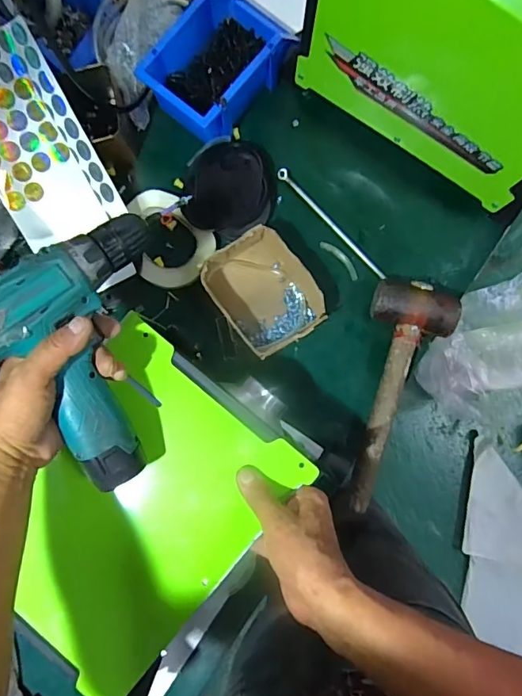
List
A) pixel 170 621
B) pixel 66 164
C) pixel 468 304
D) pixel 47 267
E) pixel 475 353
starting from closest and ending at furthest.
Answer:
1. pixel 47 267
2. pixel 170 621
3. pixel 66 164
4. pixel 475 353
5. pixel 468 304

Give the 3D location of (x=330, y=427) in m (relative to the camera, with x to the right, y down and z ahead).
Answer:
(0.087, 0.100, 0.596)

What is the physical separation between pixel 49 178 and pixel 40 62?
0.405ft

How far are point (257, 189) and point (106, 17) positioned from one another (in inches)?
11.44

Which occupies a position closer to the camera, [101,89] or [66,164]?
[66,164]

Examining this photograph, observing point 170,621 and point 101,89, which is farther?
point 101,89

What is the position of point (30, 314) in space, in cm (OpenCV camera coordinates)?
(-17.7, -2.6, 35.8)

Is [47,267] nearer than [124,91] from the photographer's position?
Yes

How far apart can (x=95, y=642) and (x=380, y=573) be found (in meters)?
0.381

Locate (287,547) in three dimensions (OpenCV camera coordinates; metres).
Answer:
(0.021, 0.163, 0.388)

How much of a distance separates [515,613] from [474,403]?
0.629 meters

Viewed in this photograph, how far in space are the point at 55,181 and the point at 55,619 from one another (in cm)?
47.3

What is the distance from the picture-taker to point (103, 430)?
391 millimetres

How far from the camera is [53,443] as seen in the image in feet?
1.288

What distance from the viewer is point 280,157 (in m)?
0.613

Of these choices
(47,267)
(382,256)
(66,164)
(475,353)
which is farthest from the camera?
(475,353)

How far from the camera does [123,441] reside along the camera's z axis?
1.310 ft

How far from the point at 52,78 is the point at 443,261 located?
0.514m

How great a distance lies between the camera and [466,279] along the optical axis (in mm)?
606

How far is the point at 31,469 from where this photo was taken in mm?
374

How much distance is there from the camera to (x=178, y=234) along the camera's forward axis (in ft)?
2.006

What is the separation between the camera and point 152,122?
616mm

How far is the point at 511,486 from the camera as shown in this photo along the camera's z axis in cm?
126.1
